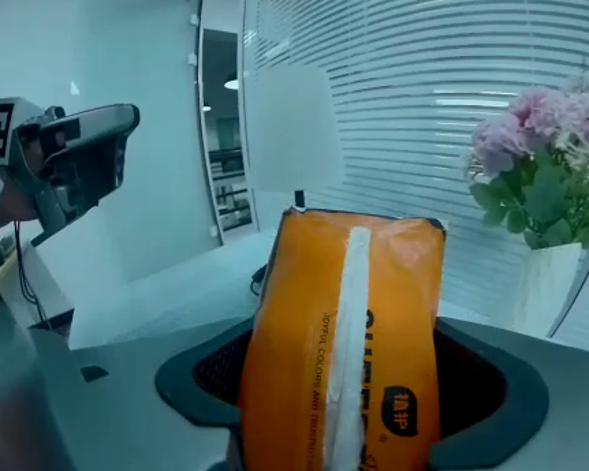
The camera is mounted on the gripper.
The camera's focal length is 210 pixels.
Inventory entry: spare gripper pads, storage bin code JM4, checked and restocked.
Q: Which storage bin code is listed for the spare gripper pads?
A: The storage bin code is JM4.
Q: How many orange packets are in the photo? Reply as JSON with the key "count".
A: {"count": 1}
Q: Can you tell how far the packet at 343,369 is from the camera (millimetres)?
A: 71
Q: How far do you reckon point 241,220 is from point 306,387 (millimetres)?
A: 2659
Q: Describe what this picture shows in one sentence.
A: An orange packet with a pale strip down its middle is held up close to the camera by a dark gripper, with a white lamp, window blinds and pink flowers behind it.
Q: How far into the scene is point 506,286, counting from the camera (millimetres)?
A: 264
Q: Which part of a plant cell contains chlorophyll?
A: Chlorophyll is found in the chloroplasts.
